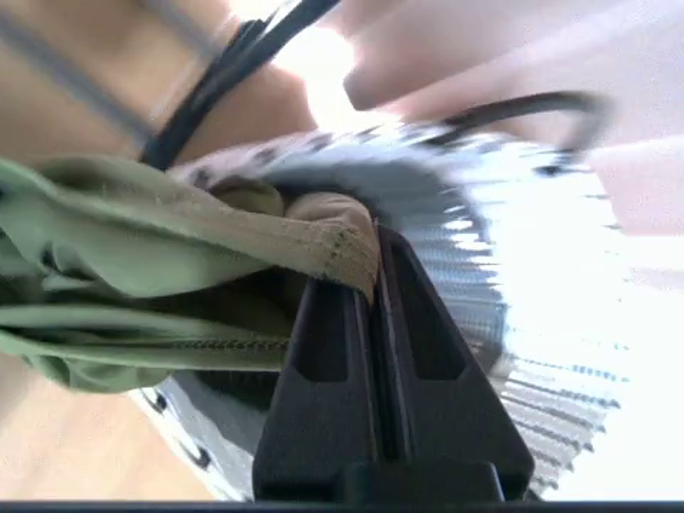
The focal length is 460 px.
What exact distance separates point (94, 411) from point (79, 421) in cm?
2.3

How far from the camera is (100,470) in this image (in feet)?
2.14

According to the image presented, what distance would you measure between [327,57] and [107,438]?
66.4cm

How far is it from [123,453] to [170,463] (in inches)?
3.02

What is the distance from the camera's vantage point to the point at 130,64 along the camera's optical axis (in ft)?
1.95

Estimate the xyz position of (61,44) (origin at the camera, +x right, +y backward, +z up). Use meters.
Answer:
(-0.341, -0.549, 0.258)

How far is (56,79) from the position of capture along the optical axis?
553 millimetres

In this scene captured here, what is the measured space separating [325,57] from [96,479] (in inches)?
28.46

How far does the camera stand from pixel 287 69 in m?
0.71

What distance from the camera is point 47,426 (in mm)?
608

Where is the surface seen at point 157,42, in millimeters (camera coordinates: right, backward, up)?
(-246, -606, 286)

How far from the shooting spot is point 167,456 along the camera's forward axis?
2.320 ft

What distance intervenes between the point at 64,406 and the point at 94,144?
0.36m

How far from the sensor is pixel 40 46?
1.757 feet

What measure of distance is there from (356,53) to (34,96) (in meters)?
0.47

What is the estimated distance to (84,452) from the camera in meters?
0.64

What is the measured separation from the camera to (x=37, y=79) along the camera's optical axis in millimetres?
546

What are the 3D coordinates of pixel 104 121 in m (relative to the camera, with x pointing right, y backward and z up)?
(-0.313, -0.599, 0.178)
